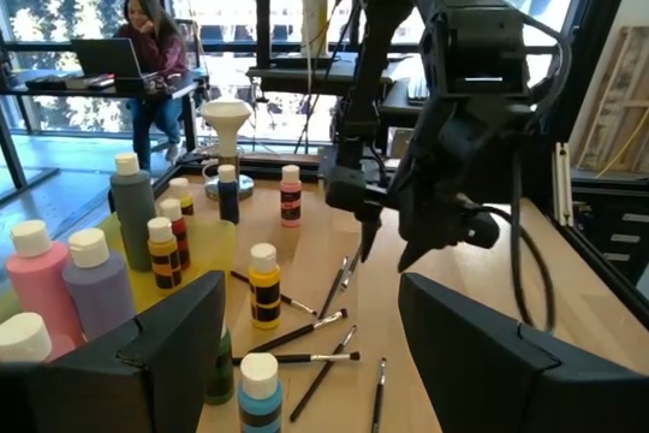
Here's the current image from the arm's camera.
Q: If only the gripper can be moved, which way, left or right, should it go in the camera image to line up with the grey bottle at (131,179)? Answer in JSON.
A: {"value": "left"}
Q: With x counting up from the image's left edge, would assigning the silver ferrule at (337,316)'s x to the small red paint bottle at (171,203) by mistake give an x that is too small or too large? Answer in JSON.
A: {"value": "too large"}
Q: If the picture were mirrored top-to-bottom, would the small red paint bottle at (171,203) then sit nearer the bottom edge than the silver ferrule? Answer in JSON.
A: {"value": "yes"}
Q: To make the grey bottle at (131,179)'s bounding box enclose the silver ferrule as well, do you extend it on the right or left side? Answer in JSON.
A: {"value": "right"}
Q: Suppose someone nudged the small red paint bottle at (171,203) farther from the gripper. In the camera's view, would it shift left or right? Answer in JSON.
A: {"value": "left"}
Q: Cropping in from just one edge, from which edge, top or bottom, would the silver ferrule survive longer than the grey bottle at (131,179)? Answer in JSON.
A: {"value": "top"}
